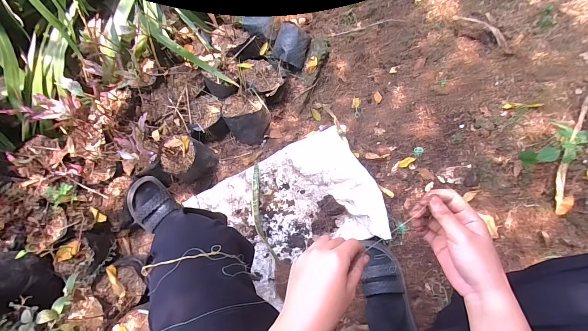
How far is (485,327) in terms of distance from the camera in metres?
0.297

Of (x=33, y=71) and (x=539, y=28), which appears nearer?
(x=539, y=28)

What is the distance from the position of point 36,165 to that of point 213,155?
0.433 meters

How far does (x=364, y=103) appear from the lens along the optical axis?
814 mm

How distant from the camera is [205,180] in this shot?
80.6 centimetres

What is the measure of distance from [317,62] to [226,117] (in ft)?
0.982

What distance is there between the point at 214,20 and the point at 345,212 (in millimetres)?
659

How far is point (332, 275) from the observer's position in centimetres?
28.9

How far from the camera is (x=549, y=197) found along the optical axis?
1.947 ft

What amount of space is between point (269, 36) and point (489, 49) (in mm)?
553

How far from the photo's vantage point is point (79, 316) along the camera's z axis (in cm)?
60.6

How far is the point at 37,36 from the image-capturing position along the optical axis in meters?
0.743

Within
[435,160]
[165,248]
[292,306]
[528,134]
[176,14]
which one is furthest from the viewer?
[176,14]

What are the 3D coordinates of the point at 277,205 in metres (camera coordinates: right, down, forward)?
(-0.048, 0.115, 0.816)

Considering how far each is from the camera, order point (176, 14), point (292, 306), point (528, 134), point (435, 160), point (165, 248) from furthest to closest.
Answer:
point (176, 14), point (435, 160), point (528, 134), point (165, 248), point (292, 306)

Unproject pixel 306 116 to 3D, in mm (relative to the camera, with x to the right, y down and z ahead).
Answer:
(38, -143, 847)

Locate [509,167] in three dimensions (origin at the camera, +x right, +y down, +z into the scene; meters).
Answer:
(0.475, 0.004, 0.633)

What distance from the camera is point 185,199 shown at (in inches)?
32.06

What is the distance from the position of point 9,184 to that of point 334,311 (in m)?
0.906

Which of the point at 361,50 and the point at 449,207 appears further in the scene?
the point at 361,50

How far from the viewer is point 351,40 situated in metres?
0.816

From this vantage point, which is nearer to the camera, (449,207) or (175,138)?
(449,207)

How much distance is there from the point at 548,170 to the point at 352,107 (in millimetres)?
456
